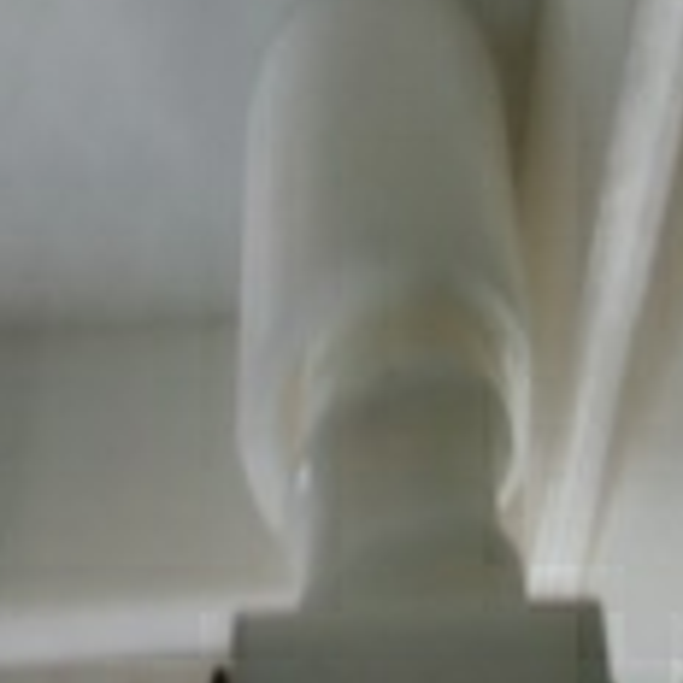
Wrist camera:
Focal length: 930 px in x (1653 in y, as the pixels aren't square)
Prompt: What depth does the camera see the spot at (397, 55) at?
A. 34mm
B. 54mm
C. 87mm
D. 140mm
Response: C. 87mm

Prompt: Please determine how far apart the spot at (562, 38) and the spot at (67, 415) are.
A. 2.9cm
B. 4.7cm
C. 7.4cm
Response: C. 7.4cm

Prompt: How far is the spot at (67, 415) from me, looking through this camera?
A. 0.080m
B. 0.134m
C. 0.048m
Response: B. 0.134m

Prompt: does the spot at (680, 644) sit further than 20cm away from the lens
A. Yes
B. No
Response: B. No

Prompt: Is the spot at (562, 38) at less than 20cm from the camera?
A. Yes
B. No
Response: A. Yes

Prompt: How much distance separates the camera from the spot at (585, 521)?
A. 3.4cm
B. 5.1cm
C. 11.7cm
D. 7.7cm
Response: C. 11.7cm

